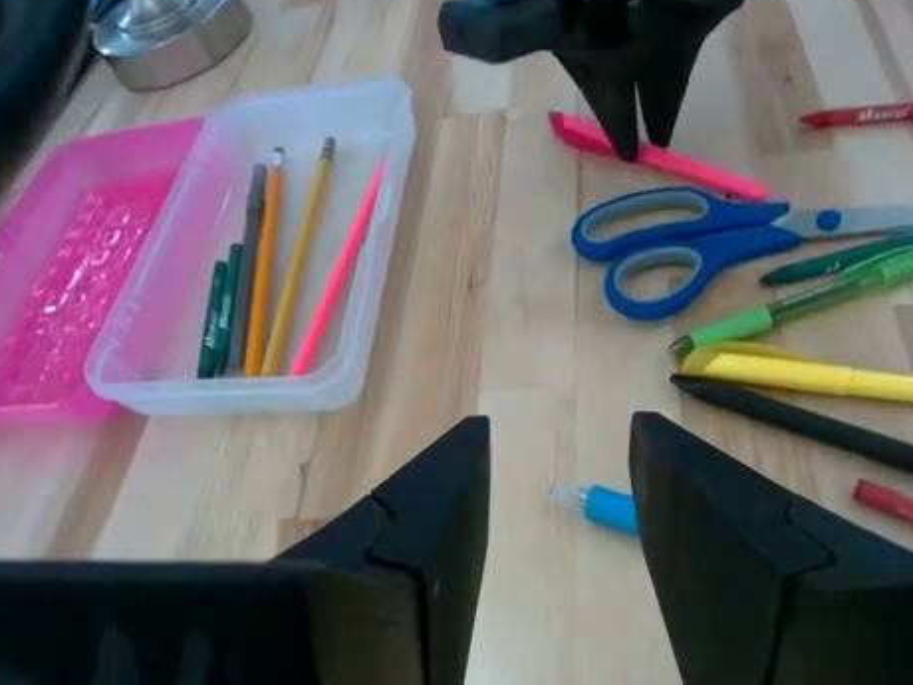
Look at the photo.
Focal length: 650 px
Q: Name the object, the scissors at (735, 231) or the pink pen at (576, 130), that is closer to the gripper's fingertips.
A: The scissors
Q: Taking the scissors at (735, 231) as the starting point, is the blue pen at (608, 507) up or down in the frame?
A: Down
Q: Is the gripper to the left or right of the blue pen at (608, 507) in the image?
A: Left
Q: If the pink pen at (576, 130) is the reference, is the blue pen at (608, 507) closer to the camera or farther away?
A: Closer
